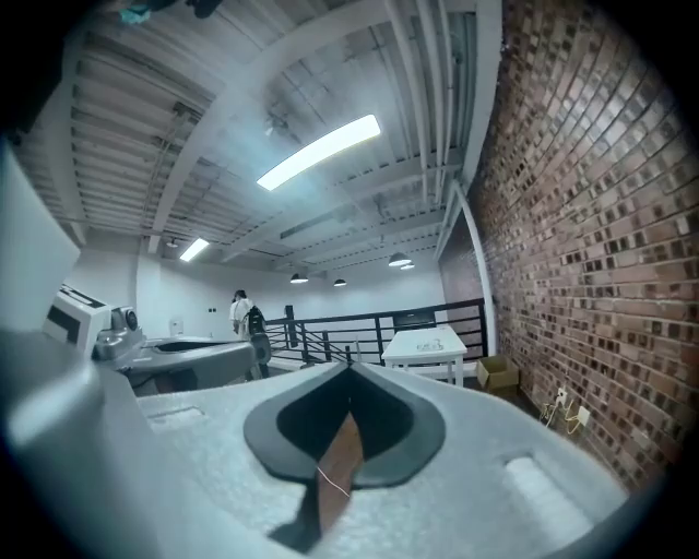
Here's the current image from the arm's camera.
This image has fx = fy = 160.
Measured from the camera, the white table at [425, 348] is 1.127 metres away.
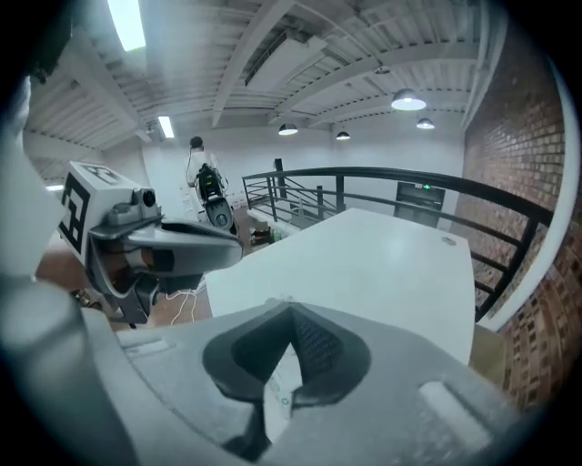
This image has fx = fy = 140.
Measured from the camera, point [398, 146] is 3.883 metres away.
